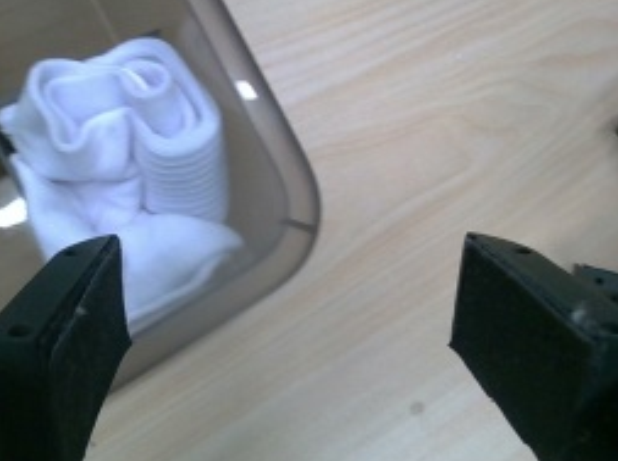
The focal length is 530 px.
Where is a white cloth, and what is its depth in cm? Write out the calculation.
Location: (111, 123)
Endpoints: (89, 61), (169, 305)
Size in pixels = √((169 - 89)² + (305 - 61)²) = 257 px
Actual size ≈ 7.0 cm
Distance = focal length × actual size / size in pixels = 530 × 7.0 / 257 = 14.4 cm
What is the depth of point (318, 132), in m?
0.227
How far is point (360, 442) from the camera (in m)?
0.221
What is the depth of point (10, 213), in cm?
19.5
